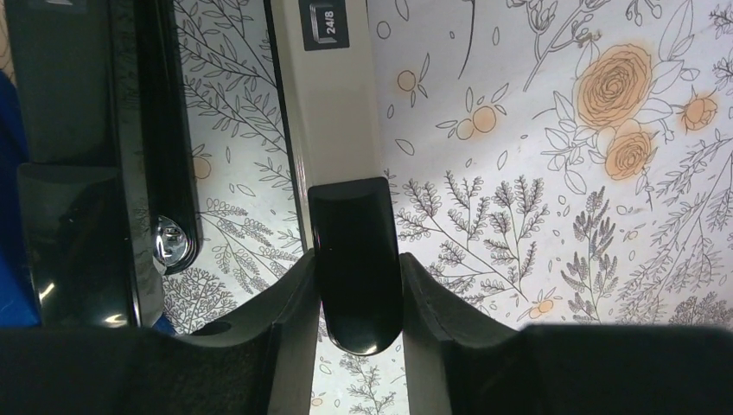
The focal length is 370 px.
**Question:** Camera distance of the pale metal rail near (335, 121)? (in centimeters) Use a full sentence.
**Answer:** The pale metal rail near (335, 121) has a depth from the camera of 11.4cm.

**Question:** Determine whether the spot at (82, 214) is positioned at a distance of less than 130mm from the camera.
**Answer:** Yes.

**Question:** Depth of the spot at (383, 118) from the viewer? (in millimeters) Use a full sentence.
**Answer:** The distance between the lens and the spot at (383, 118) is 164mm.

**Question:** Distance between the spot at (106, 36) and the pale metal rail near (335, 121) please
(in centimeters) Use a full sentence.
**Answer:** The spot at (106, 36) and the pale metal rail near (335, 121) are 6.5cm apart.

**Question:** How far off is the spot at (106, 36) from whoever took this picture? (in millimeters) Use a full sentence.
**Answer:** Along the camera's viewing axis, the spot at (106, 36) is 99mm out.

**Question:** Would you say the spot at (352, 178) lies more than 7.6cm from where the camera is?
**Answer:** Yes.

